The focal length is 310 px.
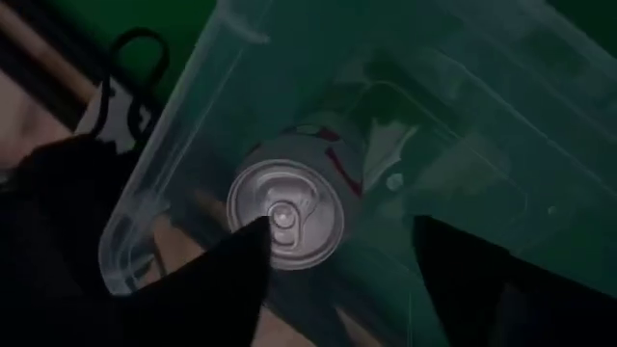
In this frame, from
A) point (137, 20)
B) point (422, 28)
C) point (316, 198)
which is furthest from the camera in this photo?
point (137, 20)

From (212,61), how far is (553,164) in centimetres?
28.0

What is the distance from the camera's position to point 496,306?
6.5cm

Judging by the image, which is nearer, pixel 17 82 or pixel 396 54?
pixel 396 54

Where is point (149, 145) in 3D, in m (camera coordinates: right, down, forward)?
(-0.121, -0.024, 0.233)

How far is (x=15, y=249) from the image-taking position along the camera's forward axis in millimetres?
121

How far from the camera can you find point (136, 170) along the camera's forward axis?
0.696ft

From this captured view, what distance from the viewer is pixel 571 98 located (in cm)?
22.1

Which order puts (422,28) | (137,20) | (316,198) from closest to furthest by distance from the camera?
(316,198) → (422,28) → (137,20)

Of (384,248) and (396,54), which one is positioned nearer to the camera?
(396,54)

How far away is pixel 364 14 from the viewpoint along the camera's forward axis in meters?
0.226

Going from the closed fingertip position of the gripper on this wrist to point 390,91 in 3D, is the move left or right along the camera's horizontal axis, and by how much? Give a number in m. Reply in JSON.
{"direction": "right", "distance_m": 0.050}

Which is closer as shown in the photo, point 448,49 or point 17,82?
point 448,49

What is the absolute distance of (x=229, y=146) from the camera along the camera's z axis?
0.276m

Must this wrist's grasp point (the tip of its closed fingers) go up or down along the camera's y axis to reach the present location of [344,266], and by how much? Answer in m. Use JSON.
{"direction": "down", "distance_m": 0.065}

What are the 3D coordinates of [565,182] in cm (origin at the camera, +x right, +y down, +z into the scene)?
(19.9, 0.4, 24.1)

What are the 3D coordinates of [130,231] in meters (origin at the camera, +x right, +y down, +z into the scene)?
(-0.102, 0.031, 0.176)

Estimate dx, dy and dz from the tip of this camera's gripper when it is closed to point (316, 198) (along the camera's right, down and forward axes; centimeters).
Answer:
(-0.8, -1.1, 1.0)

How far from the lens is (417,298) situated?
0.297m

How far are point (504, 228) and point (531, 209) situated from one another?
2.6 cm

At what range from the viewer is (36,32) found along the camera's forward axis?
10.23 inches

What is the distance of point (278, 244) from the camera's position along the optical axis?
0.405 feet

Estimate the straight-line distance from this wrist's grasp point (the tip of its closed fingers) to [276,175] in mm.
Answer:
32

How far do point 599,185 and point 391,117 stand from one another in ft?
0.552

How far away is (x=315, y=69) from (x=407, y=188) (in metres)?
0.123

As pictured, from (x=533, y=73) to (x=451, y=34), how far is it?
6.5 cm

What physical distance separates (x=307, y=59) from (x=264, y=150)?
144 mm
